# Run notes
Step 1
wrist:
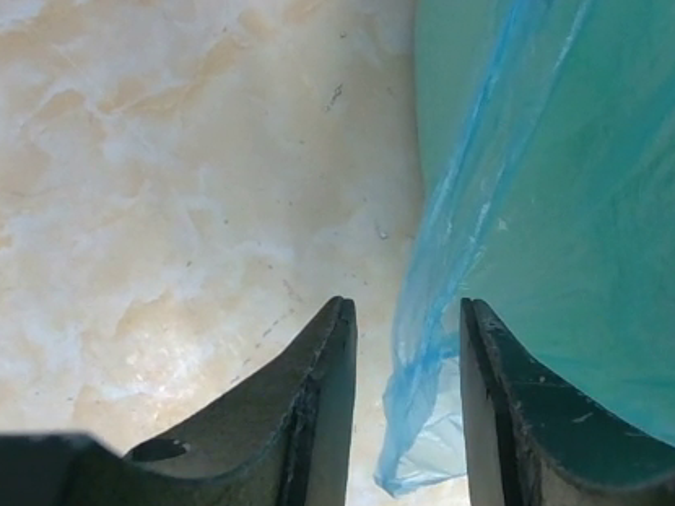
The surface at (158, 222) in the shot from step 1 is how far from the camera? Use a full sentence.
The estimated depth of the surface at (158, 222) in the shot from step 1 from the camera is 0.235 m.

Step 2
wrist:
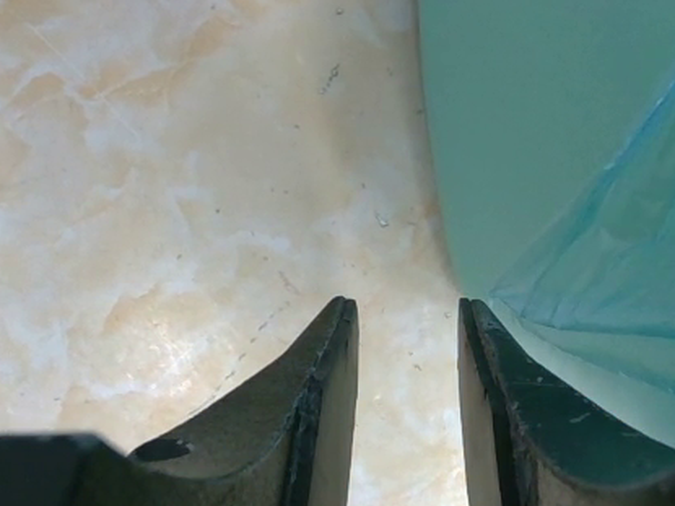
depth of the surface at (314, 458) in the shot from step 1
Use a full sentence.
From the lens, the surface at (314, 458) in the shot from step 1 is about 0.101 m away.

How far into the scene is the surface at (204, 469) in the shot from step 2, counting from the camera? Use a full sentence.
By my estimate, the surface at (204, 469) in the shot from step 2 is 0.069 m from the camera.

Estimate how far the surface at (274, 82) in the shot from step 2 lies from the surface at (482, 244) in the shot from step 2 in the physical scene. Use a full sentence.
Going straight from the surface at (482, 244) in the shot from step 2 to the surface at (274, 82) in the shot from step 2 covers 0.091 m.

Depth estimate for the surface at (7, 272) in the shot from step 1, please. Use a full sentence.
Looking through the camera, the surface at (7, 272) in the shot from step 1 is about 0.224 m away.

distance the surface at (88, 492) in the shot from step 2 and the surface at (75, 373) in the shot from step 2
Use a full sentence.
Between the surface at (88, 492) in the shot from step 2 and the surface at (75, 373) in the shot from step 2, the distance is 0.199 m.

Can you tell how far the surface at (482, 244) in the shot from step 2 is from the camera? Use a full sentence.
The camera sees the surface at (482, 244) in the shot from step 2 at a depth of 0.247 m.

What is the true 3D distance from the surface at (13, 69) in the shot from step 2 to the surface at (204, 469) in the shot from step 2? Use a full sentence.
Between the surface at (13, 69) in the shot from step 2 and the surface at (204, 469) in the shot from step 2, the distance is 0.171 m.

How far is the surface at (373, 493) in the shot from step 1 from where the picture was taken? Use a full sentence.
The depth of the surface at (373, 493) in the shot from step 1 is 0.279 m.

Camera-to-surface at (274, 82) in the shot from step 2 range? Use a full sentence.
Seen from the camera, the surface at (274, 82) in the shot from step 2 lies at a depth of 0.226 m.

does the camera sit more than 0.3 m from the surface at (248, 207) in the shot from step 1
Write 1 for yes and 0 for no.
0

